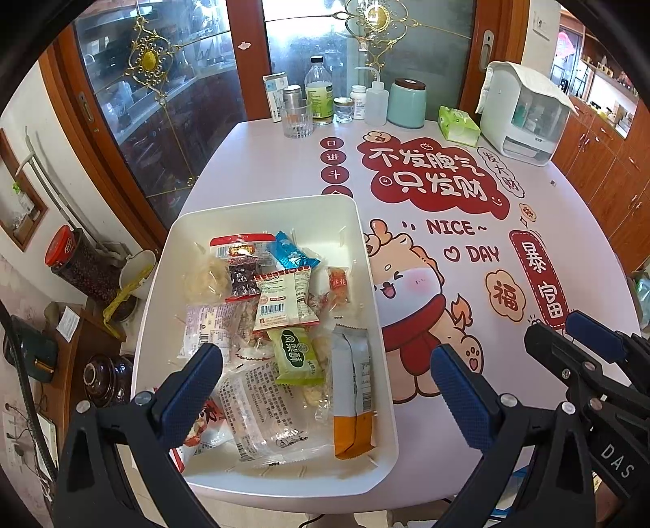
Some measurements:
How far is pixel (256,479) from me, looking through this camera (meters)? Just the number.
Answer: 0.174
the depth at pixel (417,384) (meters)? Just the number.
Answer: 0.257
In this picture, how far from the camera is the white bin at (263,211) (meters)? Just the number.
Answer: 0.307
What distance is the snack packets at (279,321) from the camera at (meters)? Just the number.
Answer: 0.247
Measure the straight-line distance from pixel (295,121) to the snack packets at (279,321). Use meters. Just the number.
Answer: 0.506
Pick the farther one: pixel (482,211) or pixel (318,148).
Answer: pixel (318,148)
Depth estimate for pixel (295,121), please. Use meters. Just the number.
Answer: 0.525
